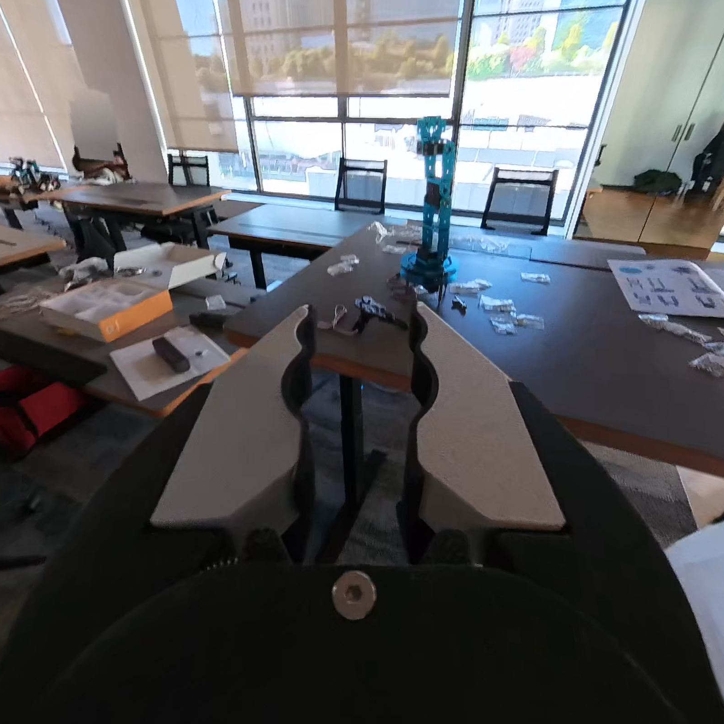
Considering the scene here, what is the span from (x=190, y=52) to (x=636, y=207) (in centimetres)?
474.3

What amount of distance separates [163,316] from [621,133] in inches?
127.68

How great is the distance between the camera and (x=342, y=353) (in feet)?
2.026

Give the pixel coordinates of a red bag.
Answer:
[18,409]

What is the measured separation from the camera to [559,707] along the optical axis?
1.70 inches

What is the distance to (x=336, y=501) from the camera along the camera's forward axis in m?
1.584

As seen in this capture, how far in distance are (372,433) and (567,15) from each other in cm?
361.8

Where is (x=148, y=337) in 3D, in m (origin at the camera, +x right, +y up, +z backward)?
(-0.759, 0.094, -1.309)

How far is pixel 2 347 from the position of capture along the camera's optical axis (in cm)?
123.5

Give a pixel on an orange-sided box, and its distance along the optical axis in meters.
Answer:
(106, 310), 1.368 meters

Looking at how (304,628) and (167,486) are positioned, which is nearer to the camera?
(304,628)

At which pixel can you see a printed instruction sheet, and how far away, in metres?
[670,291], 0.780 metres

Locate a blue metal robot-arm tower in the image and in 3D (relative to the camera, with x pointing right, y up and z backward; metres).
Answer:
(433,206), at (0.141, 0.310, -0.697)

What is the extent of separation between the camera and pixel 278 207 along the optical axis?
2.950 metres

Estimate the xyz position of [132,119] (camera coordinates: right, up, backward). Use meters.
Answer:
(-2.906, 3.094, -4.473)

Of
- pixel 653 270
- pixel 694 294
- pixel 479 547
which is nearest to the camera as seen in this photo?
pixel 479 547

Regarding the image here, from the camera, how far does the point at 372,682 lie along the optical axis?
45mm

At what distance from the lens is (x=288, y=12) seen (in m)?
3.414

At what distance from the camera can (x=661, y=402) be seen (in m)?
0.514

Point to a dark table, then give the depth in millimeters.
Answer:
(590, 376), 562 millimeters

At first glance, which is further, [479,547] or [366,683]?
[479,547]

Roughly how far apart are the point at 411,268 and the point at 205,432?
691 mm
